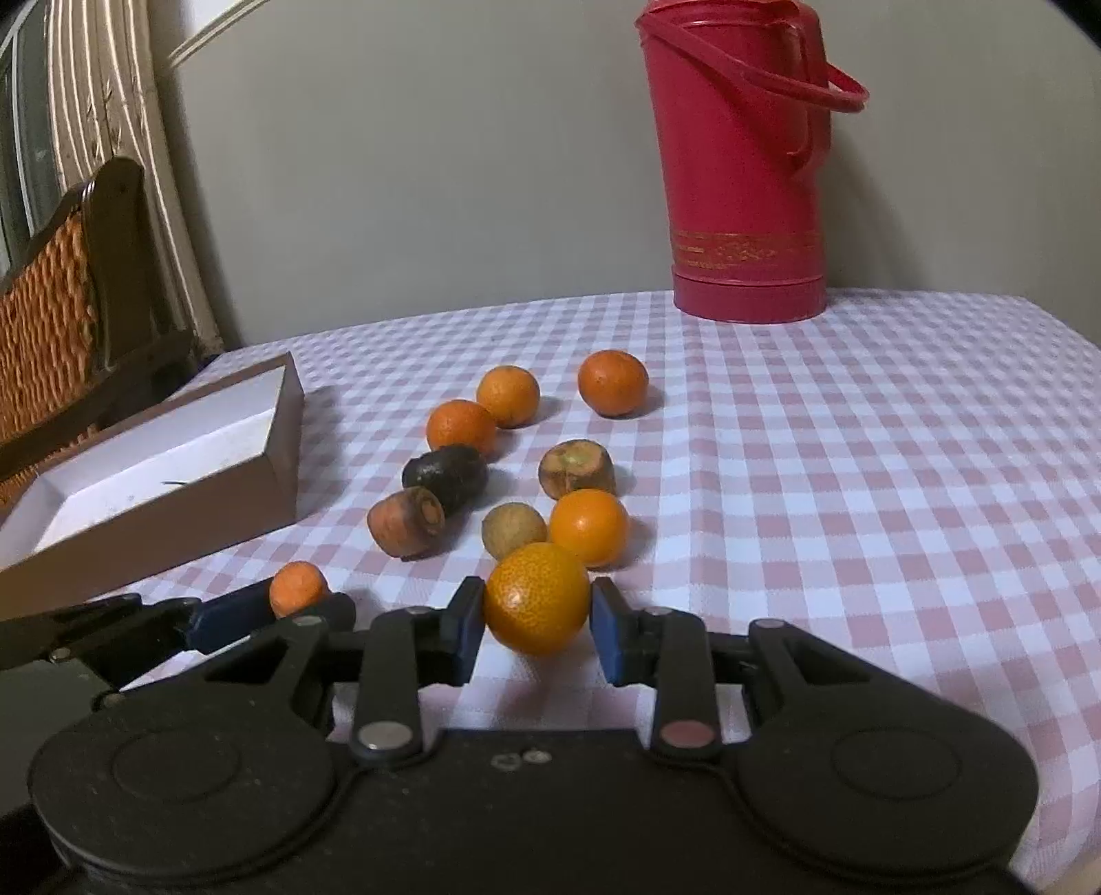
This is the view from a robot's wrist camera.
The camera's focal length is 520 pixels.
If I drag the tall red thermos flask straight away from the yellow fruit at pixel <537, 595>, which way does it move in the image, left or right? right
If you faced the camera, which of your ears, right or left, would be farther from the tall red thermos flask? right
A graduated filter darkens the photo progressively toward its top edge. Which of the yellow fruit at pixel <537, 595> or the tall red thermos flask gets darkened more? the tall red thermos flask
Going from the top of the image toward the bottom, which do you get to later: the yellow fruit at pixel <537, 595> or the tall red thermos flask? the yellow fruit
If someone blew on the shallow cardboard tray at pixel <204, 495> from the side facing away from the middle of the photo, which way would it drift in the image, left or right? right
